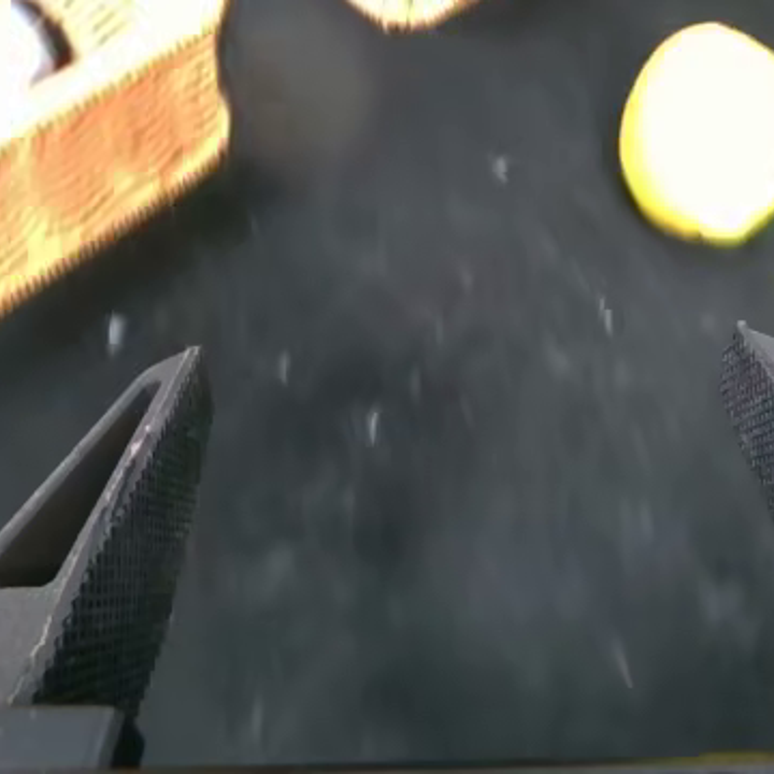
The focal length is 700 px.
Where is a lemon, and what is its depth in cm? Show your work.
Position in the image: (712, 132)
Edge pixels: (667, 230), (760, 44)
Size in pixels = sqrt((760 - 667)^2 + (230 - 44)^2) = 208 px
True size: about 8.0 cm
Depth = focal length * true size / size in pixels = 700 * 8.0 / 208 = 26.9 cm
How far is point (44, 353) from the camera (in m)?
0.224
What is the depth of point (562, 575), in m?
0.232
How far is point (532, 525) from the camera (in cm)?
23.5
